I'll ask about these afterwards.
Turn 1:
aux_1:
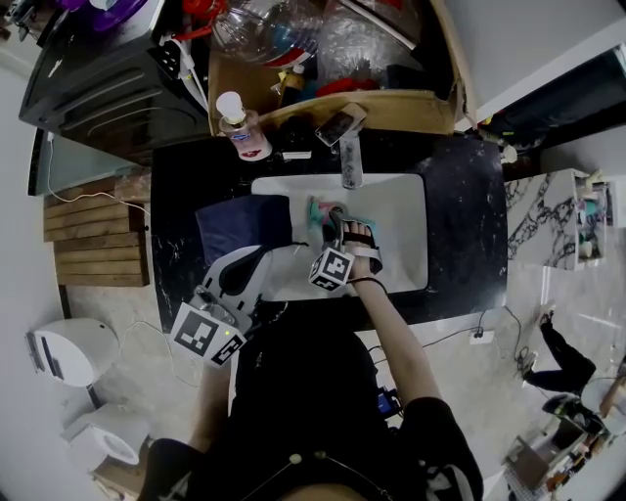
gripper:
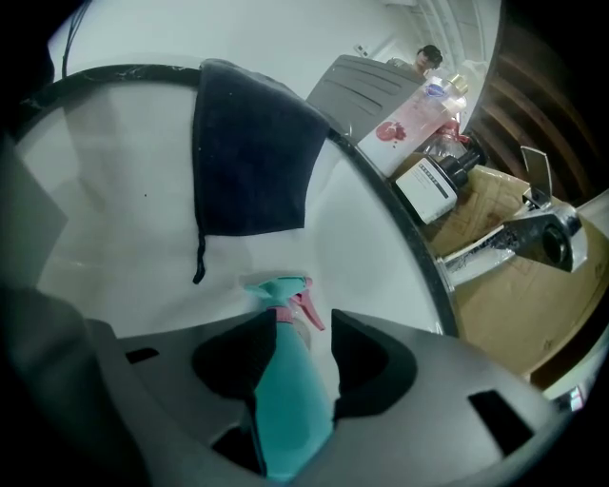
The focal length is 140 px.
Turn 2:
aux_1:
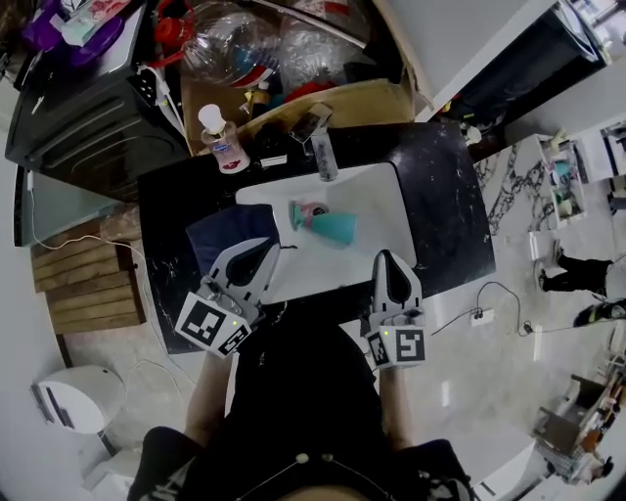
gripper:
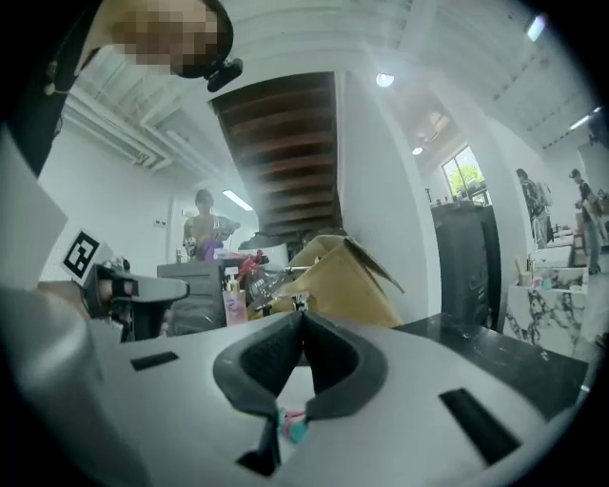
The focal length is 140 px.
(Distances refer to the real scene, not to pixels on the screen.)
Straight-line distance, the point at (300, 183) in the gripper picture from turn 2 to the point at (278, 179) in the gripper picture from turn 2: thirty-one centimetres.
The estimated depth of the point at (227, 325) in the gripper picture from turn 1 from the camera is seven centimetres.
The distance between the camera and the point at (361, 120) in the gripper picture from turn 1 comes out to thirty-eight centimetres.
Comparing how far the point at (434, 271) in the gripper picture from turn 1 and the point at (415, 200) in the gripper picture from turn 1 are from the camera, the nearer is the point at (434, 271) in the gripper picture from turn 1.
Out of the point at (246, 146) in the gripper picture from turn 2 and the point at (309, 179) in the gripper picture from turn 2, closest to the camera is the point at (246, 146) in the gripper picture from turn 2.
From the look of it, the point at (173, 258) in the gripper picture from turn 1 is eleven centimetres from the camera.
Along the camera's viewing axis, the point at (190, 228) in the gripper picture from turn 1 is twelve centimetres out.
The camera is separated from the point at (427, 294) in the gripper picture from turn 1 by twelve centimetres.
